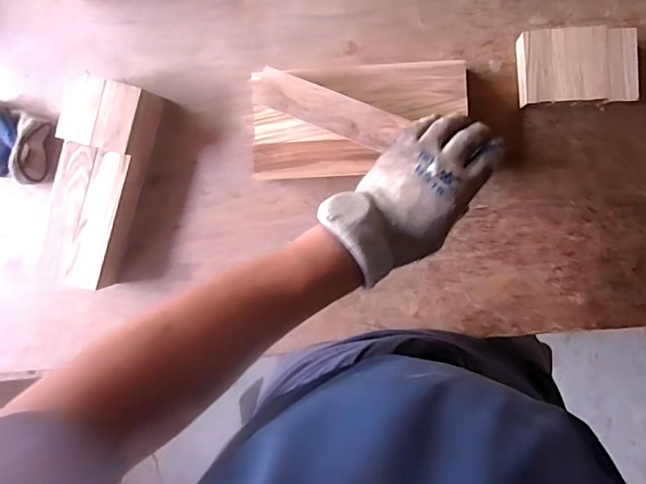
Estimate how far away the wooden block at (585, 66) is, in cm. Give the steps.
Opposite edges: (516, 69), (639, 63)
Real size ≈ 14.3 cm
Size in pixels = √((639 - 516)² + (69 - 63)²) = 123 px
Focal length ≈ 480 px
Depth = focal length · real size / size in pixels = 480 · 14.3 / 123 = 55.8 cm
